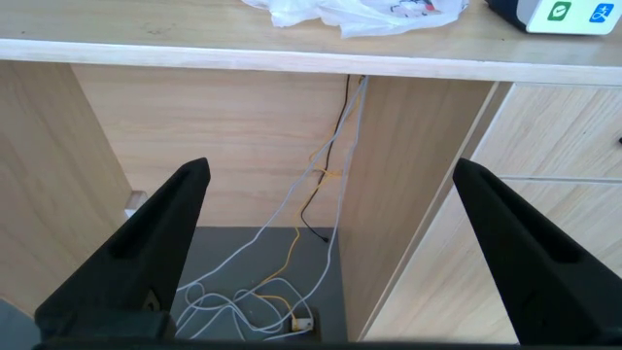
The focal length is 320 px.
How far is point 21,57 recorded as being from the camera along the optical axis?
0.983 feet

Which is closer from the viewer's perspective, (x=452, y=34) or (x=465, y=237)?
(x=452, y=34)

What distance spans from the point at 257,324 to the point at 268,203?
42.6 centimetres

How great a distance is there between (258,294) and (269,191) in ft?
1.228

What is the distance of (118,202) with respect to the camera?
1056mm

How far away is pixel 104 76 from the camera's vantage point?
2.789 ft

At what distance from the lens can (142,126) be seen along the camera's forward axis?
38.21 inches

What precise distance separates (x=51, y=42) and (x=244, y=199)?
0.942 metres

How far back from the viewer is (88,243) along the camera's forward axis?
929 millimetres

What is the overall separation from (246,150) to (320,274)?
1.774 ft

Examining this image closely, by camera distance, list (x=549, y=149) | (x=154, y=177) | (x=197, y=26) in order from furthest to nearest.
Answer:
(x=154, y=177)
(x=549, y=149)
(x=197, y=26)

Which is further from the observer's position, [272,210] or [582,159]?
[272,210]

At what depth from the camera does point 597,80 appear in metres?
0.306

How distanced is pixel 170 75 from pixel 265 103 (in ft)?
0.862

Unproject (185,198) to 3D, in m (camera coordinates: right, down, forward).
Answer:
(-0.044, 0.005, 0.113)

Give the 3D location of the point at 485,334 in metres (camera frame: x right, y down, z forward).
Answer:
(0.444, 0.384, 0.819)

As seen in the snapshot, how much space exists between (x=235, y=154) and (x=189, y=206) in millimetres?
965

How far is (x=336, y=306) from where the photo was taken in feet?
3.769

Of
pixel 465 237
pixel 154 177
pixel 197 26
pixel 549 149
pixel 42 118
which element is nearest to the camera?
pixel 197 26

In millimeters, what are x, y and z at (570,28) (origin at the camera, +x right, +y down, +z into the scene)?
(252, -152, 310)

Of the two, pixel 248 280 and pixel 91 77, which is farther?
pixel 248 280

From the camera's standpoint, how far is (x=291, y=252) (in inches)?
49.73

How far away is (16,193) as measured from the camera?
0.697m
